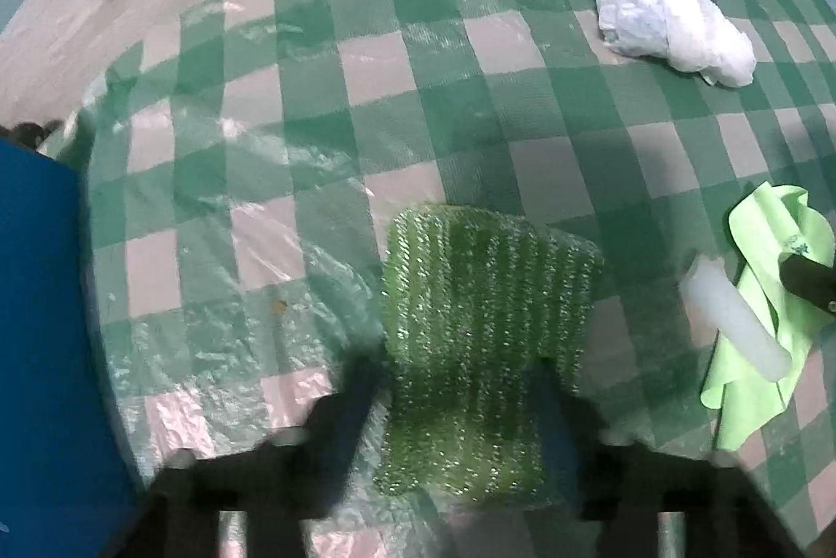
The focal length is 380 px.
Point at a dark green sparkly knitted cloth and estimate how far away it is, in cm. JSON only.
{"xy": [483, 319], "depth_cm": 12.8}
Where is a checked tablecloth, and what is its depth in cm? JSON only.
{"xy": [305, 110], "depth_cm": 14.6}
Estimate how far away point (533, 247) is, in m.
0.129
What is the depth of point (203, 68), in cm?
14.2
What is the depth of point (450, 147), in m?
0.147
